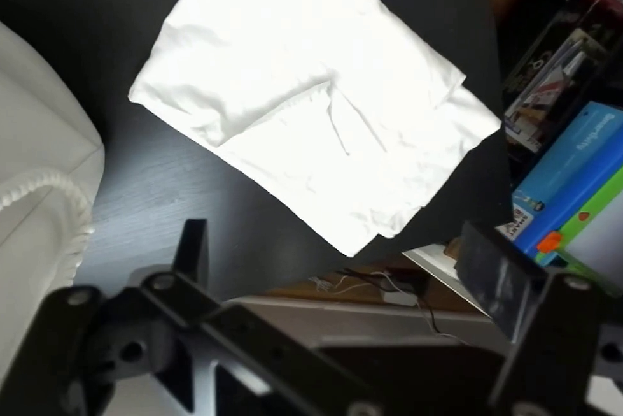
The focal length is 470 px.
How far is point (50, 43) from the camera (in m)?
0.53
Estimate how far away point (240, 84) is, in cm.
53.5
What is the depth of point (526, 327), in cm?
9.3
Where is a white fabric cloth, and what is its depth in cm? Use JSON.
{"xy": [295, 79], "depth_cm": 53.2}
